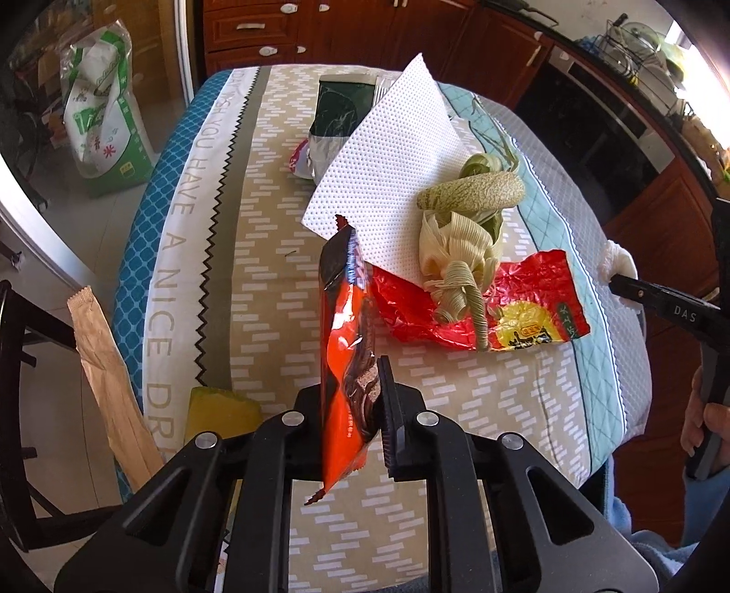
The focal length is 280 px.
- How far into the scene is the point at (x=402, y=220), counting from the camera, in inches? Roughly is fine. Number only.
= 7
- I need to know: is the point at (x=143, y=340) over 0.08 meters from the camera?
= yes
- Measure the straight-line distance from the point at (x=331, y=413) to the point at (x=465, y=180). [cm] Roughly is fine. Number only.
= 16
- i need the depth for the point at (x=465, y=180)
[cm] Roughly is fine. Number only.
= 16
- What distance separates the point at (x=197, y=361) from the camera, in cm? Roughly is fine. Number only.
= 14
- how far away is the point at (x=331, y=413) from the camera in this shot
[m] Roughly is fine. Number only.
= 0.07
